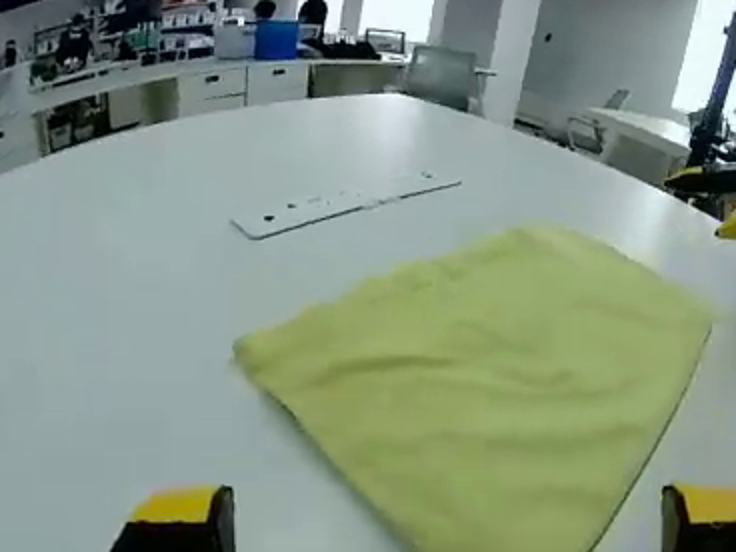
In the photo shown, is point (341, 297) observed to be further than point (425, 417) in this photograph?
Yes

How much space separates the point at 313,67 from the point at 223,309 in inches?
102.12

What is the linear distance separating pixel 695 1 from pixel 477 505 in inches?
214.81

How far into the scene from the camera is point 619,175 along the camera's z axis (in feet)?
2.350

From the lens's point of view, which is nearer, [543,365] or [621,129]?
[543,365]

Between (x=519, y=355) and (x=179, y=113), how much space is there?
2.220 meters

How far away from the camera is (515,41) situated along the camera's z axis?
12.668ft

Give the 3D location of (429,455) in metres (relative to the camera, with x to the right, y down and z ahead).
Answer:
(0.028, 0.087, 0.192)

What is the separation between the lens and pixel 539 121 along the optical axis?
190.23 inches

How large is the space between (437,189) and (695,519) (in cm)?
47.7

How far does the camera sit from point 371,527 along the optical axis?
6.45 inches

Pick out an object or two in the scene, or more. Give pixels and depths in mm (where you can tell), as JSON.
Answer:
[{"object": "large white table", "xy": [27, 325]}, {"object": "long white strip panel", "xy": [343, 203], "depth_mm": 448}]

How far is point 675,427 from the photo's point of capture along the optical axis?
8.10 inches

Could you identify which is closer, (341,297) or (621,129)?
(341,297)

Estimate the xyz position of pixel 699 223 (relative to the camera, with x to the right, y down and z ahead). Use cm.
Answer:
(56.1, -10.7, 56.1)

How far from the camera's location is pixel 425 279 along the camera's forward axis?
0.325m

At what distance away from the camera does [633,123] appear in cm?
187.6

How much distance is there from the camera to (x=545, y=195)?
541 millimetres
